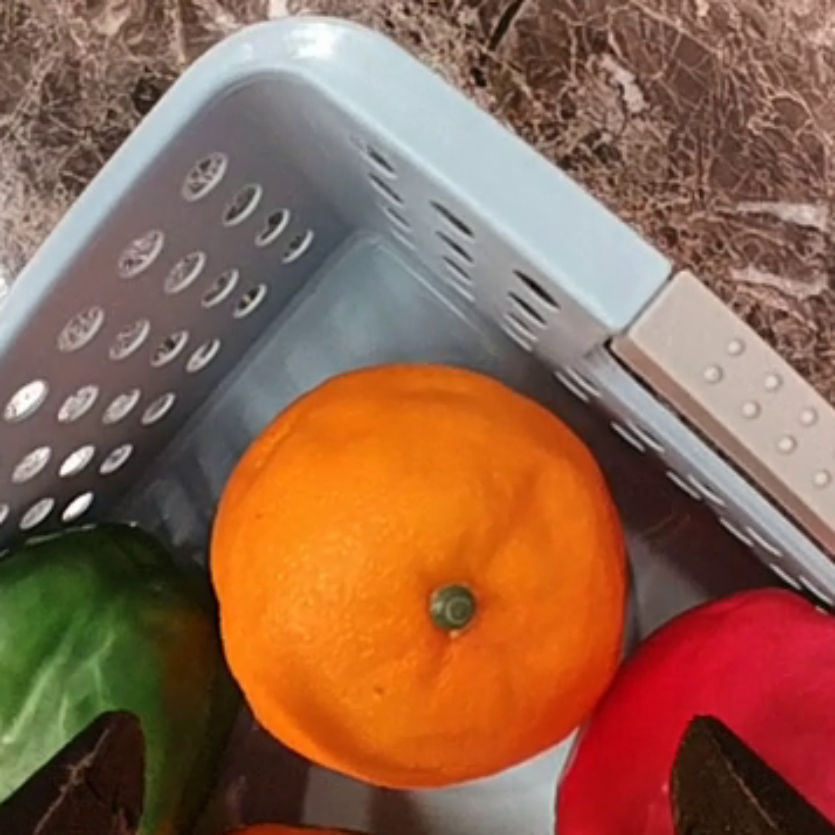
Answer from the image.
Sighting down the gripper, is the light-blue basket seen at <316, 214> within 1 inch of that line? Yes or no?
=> No.
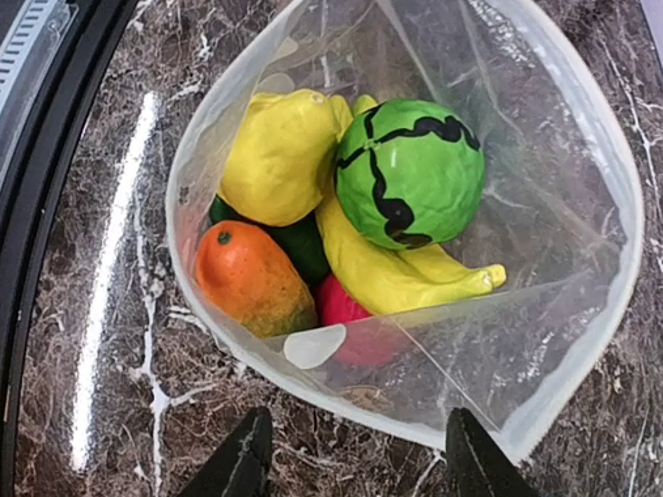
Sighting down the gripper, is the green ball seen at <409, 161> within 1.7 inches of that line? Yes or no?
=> Yes.
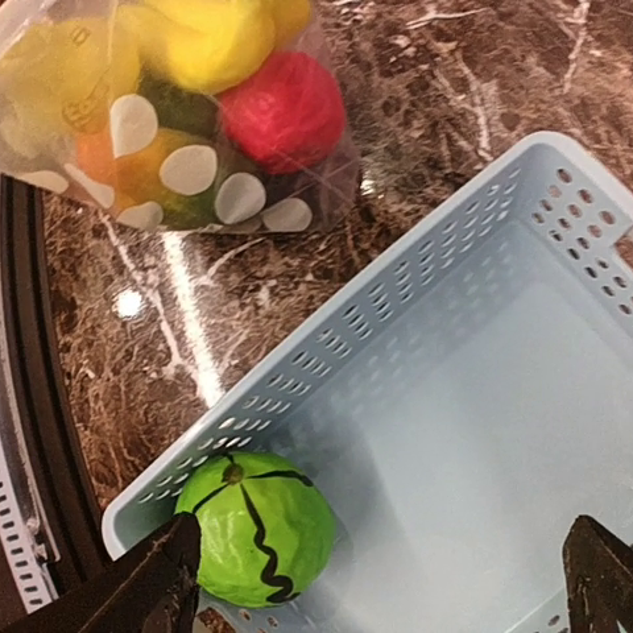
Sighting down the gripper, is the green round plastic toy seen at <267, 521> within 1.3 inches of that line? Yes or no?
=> No.
